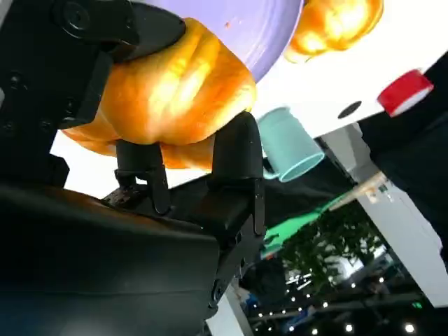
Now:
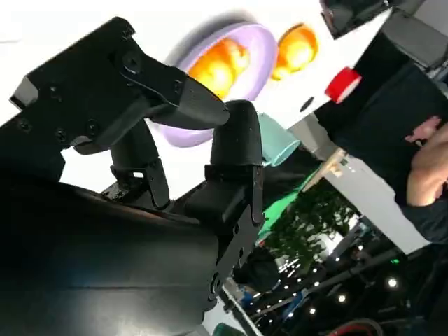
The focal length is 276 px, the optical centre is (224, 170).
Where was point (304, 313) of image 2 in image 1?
[305, 331]
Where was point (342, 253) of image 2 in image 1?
[360, 281]
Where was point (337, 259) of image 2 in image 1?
[353, 285]
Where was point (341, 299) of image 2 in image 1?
[348, 329]
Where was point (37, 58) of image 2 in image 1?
out of view
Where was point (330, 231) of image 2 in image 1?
[351, 256]
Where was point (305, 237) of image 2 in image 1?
[322, 257]
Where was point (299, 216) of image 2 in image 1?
[321, 233]
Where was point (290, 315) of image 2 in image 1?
[291, 329]
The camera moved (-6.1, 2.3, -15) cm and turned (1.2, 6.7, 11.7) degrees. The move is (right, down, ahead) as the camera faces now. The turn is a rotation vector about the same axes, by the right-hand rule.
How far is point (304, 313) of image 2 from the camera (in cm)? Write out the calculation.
Same point in image 1: (305, 331)
Lens distortion: small
Without the rotation = (305, 331) rotated by (-1.2, -6.7, -11.7) degrees = (302, 317)
Disparity in y = 317 − 313 = 4 px, too small to triangulate
Depth by eye ≈ 507.0 cm
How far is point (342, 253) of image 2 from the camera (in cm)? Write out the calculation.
Same point in image 1: (360, 281)
Lens distortion: small
Without the rotation = (360, 281) rotated by (-1.2, -6.7, -11.7) degrees = (342, 256)
Disparity in y = 256 − 253 = 3 px, too small to triangulate
Depth by eye ≈ 509.9 cm
